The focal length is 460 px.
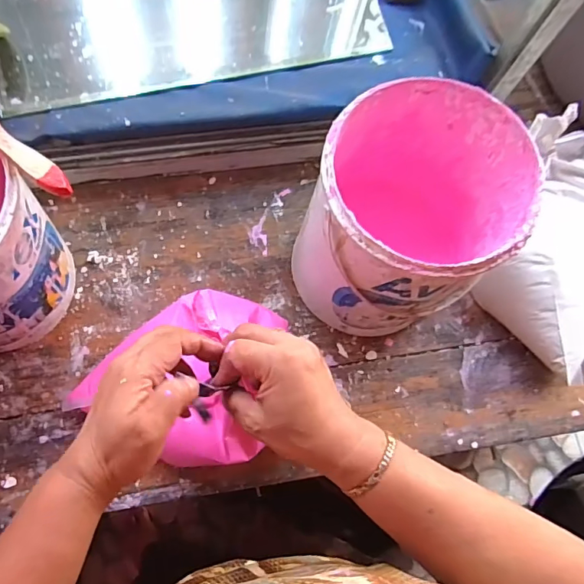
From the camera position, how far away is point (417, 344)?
553 mm

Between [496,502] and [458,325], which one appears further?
[458,325]

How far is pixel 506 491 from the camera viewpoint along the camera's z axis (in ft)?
3.863

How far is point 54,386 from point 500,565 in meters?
0.438

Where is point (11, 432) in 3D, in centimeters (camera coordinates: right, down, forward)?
(-30.4, 15.3, 43.9)

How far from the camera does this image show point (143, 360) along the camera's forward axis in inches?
11.69

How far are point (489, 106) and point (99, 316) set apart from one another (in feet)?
1.401

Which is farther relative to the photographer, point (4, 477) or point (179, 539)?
point (179, 539)

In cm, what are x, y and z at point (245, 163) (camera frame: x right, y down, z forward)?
(-6.1, -14.7, 57.6)

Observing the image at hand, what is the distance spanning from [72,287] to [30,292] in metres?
0.085

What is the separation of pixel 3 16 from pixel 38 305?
1.244 feet

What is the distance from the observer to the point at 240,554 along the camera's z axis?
0.997 m

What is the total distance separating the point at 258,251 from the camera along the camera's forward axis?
1.854ft

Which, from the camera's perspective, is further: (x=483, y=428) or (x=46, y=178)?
(x=483, y=428)

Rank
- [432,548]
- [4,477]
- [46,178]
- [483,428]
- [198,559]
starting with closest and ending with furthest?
[432,548]
[46,178]
[4,477]
[483,428]
[198,559]

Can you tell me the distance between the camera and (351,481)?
1.002 ft

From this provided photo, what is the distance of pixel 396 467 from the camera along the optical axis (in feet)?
1.011

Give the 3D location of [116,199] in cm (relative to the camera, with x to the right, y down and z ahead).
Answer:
(-21.8, -10.9, 55.8)

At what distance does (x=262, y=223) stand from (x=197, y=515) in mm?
786

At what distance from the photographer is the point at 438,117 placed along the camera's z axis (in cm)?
47.3

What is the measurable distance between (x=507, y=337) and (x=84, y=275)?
497 mm

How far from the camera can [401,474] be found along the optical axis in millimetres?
306

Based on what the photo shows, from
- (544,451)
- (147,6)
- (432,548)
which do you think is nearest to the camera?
(432,548)
